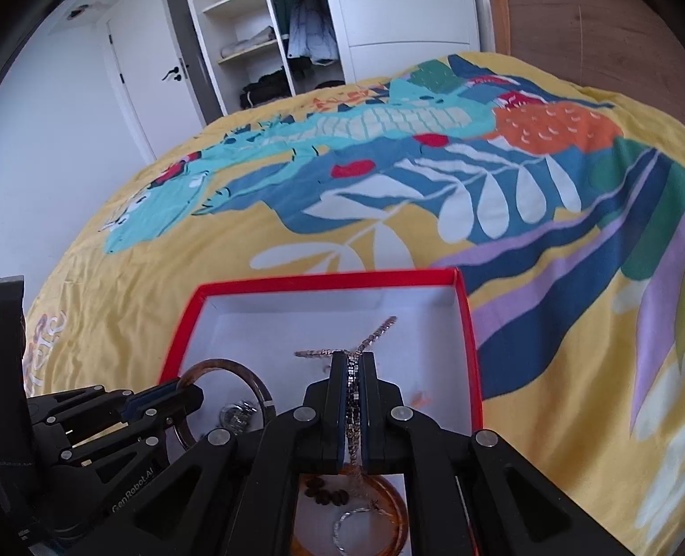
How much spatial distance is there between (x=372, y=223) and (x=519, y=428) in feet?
0.696

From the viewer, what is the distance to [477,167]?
296 mm

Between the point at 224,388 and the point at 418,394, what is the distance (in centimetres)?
13.9

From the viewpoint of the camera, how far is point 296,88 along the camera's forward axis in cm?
122.6

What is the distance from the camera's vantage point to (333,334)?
19.2cm

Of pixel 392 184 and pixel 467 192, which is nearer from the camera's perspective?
pixel 467 192

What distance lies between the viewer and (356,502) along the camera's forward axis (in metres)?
0.115

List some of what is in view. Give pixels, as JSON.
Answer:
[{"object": "silver chain", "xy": [377, 331]}]

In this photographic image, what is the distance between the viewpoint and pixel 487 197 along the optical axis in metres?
0.252

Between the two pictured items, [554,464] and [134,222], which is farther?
[134,222]

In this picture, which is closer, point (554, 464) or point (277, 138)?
point (554, 464)

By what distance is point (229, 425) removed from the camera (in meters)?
0.152

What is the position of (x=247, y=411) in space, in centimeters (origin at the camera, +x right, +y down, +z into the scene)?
(-6.4, 8.8, 15.9)

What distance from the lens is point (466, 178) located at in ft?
0.925

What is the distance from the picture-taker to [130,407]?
0.367ft

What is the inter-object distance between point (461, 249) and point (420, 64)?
882 mm

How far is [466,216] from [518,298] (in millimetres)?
99

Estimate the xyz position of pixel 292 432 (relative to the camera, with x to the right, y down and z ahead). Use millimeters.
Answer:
(-14, 42, 65)
